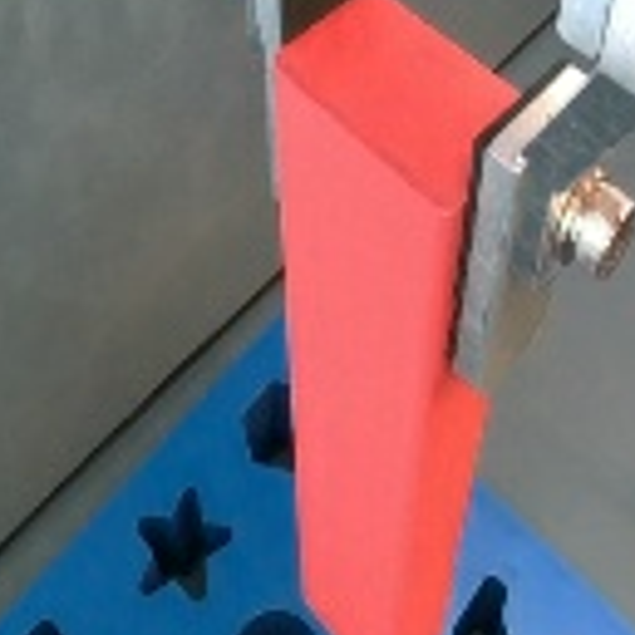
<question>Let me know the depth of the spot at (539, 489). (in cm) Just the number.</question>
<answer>42.4</answer>
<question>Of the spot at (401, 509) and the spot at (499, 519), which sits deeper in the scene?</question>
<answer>spot at (499, 519)</answer>
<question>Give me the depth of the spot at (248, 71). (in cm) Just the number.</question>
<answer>48.8</answer>
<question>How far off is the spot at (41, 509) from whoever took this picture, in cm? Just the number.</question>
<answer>43.1</answer>
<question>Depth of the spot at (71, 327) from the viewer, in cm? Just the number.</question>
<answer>43.4</answer>
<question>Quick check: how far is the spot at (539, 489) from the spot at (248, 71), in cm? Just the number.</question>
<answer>25.7</answer>
